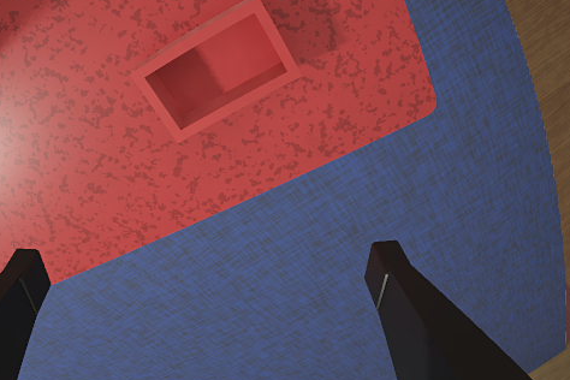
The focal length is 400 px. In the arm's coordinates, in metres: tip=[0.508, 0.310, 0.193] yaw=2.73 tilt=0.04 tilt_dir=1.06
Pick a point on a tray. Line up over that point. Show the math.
Tray: pixel (215, 69)
Spot straight below the gripper: (215, 87)
Gap right in the image ≈ 0.001 m
Gap up in the image ≈ 0.013 m
Image right, in the arm's axes = (cos(yaw), sin(yaw)) = (cos(2.73), sin(2.73)) = (-0.916, 0.400)
Image up, in the arm's axes = (-sin(yaw), cos(yaw)) = (-0.400, -0.916)
Move = gap right · image right + gap up · image up = 0.001 · (-0.916, 0.400) + 0.013 · (-0.400, -0.916) = (-0.006, -0.012) m
New position = tip + move = (0.508, 0.310) + (-0.006, -0.012) = (0.502, 0.298) m
Distance to move = √((-0.006)² + (-0.012)²) = 0.013 m
Lined up before the move (within 0.02 m)? 0.013 < 0.02, so yes
